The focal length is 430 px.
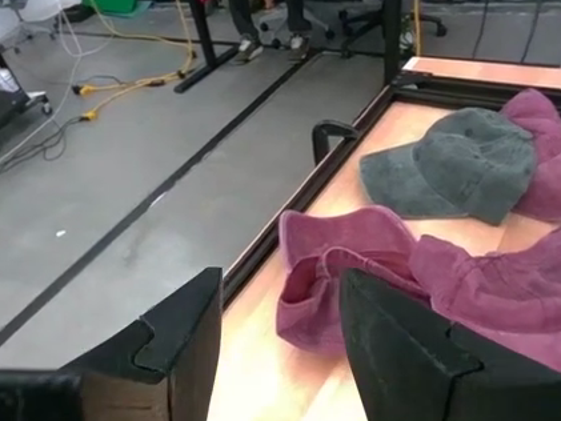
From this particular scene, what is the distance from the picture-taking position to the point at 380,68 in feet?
8.919

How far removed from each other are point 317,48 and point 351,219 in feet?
8.959

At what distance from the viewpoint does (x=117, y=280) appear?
1718 millimetres

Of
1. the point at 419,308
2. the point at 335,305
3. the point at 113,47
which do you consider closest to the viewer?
the point at 419,308

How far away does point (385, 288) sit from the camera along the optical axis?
0.095 metres

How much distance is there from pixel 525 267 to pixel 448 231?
4.03 inches

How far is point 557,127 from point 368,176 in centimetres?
24.0

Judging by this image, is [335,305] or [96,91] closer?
[335,305]

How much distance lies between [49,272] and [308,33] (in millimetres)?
2197

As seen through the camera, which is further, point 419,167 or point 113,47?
point 113,47

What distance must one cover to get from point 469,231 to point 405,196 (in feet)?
0.287

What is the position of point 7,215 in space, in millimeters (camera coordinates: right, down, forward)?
(-1467, 25, 2183)

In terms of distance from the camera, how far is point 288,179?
2.039 metres

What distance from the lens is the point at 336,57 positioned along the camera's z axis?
2.924 meters

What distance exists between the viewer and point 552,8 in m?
2.890

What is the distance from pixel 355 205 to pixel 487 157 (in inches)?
6.83

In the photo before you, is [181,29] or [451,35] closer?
[451,35]

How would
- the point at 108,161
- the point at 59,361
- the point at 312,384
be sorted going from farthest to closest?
the point at 108,161, the point at 59,361, the point at 312,384

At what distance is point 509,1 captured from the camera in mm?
3106

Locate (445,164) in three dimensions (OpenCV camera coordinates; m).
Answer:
(0.208, -0.058, 0.565)

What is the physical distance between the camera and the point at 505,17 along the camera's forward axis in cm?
292.3

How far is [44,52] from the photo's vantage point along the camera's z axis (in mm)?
3984

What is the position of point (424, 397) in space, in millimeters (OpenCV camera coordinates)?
(22, 29, 68)
